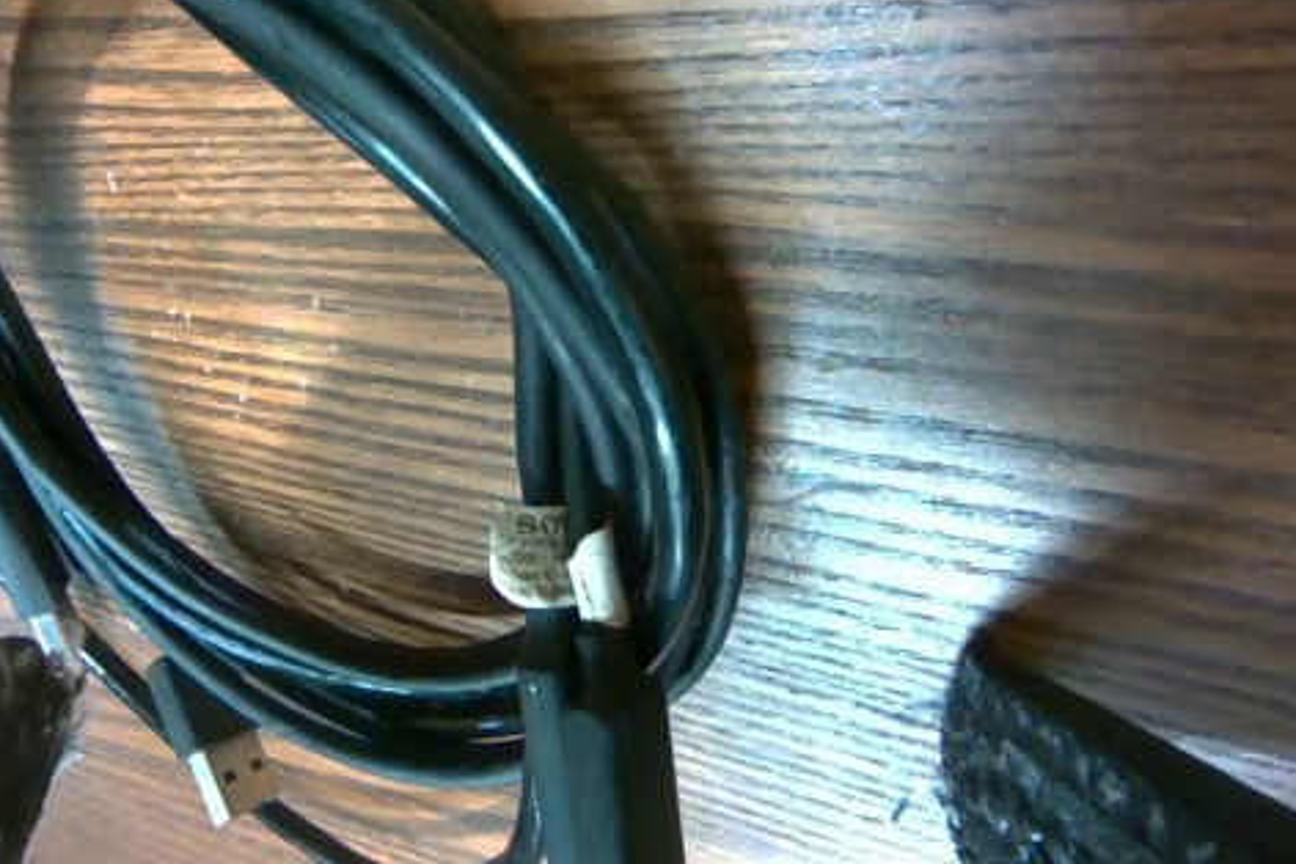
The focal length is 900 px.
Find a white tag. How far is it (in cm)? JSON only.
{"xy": [529, 537], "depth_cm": 9.9}
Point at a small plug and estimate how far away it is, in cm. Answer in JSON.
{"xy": [210, 736], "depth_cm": 15.7}
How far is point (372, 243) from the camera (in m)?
0.107
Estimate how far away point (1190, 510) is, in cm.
7.8
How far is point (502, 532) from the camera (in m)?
0.100
